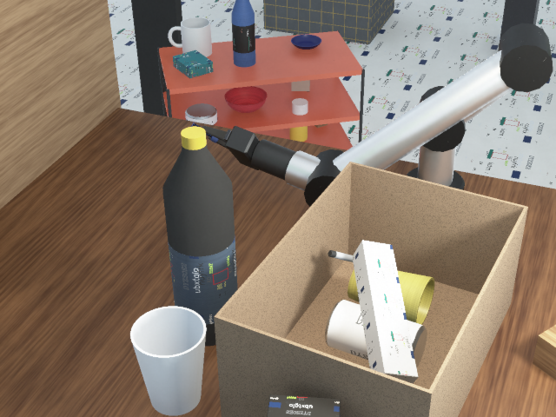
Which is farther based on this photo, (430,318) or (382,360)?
(430,318)

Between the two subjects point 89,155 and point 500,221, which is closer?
point 500,221

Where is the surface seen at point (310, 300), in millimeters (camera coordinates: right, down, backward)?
(47, 132, -1258)

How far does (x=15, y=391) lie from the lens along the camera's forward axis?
113.4cm

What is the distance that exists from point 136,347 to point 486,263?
51.5 cm

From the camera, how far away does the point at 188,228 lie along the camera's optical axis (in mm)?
1089

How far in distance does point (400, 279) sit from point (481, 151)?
2.20 m

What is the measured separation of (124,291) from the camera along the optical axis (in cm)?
129.8

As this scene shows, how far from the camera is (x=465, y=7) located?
448.7cm

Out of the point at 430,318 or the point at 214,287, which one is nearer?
the point at 214,287

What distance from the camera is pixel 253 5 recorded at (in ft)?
14.92

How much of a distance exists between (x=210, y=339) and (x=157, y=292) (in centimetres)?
14.5

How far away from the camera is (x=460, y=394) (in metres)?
1.06

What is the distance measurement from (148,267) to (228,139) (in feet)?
0.84

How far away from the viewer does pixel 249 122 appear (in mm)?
2347

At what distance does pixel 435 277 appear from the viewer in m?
1.30

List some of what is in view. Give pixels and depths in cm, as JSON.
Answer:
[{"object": "bottle", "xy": [200, 230], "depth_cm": 108.9}]

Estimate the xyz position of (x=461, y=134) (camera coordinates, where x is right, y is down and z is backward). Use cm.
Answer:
(28.9, -11.7, -137.4)
